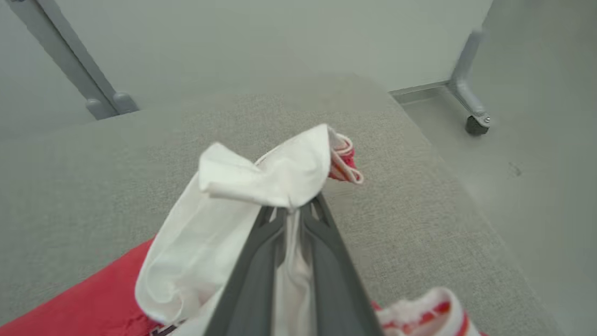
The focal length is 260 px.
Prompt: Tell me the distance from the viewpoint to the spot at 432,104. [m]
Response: 0.947 metres

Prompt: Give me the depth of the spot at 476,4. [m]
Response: 0.678 metres

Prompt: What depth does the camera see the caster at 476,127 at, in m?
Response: 0.803 metres

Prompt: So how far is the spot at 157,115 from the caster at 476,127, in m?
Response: 0.849 metres

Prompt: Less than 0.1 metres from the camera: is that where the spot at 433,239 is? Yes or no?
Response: no

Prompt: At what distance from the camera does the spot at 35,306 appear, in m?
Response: 0.203 metres

